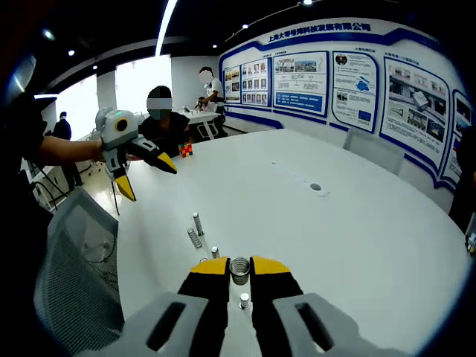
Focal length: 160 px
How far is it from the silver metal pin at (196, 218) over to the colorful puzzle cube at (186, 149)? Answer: 501 mm.
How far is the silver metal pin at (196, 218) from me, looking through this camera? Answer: 297 mm.
